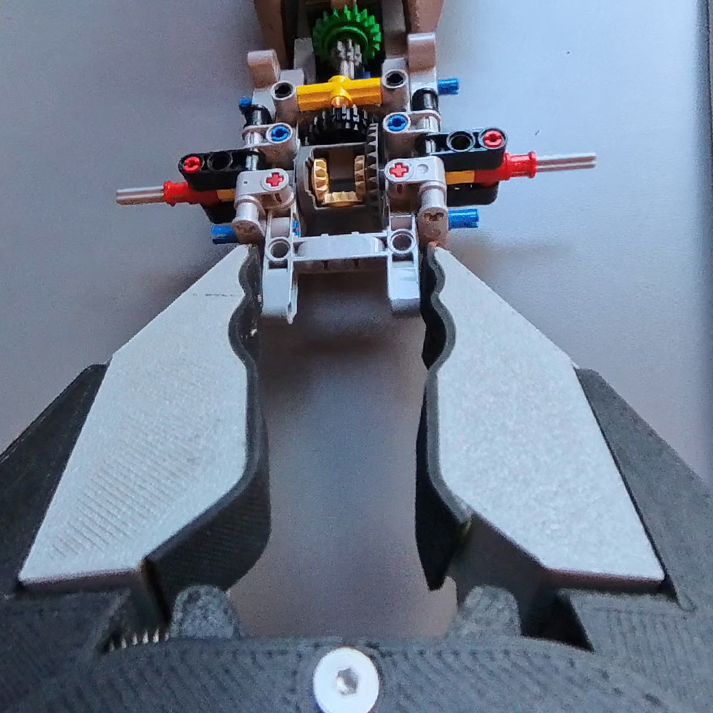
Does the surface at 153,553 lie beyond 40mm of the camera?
Yes.

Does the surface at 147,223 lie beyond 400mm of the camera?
No.

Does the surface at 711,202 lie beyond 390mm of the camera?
No.

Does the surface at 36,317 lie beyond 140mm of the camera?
Yes.

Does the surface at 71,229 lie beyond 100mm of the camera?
Yes.

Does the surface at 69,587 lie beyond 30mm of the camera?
Yes.

